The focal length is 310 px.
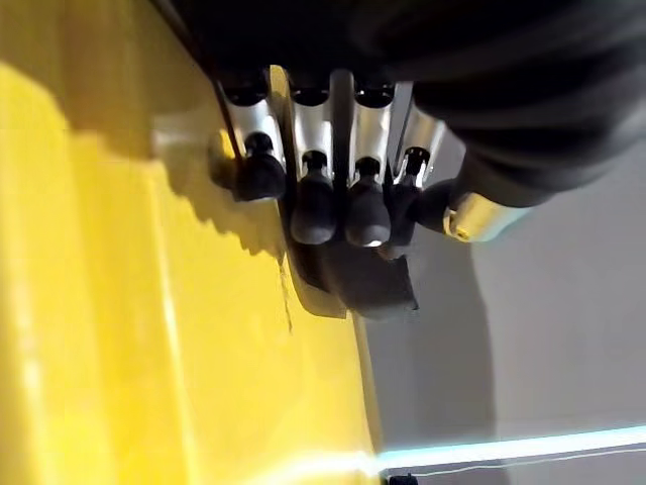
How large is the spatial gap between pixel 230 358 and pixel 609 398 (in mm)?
803

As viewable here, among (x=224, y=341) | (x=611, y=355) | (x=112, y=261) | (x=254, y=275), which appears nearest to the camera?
(x=112, y=261)

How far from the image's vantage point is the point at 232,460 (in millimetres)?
83

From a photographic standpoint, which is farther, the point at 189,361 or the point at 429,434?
the point at 429,434

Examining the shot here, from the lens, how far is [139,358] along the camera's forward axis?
2.51 inches

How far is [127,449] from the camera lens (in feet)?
0.20

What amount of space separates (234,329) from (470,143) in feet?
0.25

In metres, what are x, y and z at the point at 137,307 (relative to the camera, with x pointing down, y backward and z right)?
(0.010, -0.064, -0.039)

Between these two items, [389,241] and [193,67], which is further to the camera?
[389,241]

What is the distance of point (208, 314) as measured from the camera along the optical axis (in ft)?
0.27

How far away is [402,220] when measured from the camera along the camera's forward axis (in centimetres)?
11.0

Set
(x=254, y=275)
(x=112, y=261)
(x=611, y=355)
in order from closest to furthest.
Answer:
(x=112, y=261), (x=254, y=275), (x=611, y=355)

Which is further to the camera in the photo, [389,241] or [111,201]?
[389,241]

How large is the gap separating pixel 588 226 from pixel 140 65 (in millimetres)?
746

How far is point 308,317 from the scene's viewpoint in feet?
0.51

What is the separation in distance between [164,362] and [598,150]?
3.47 inches

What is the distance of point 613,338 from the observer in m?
0.60

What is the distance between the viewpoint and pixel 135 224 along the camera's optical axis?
0.215 feet

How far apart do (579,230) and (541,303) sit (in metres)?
0.15

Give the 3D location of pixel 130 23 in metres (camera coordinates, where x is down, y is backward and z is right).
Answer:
(-0.051, -0.068, -0.043)

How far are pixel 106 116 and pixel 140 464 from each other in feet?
0.22

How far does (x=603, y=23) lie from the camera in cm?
3.7

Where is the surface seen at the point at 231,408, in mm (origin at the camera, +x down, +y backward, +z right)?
(40, -86, -27)
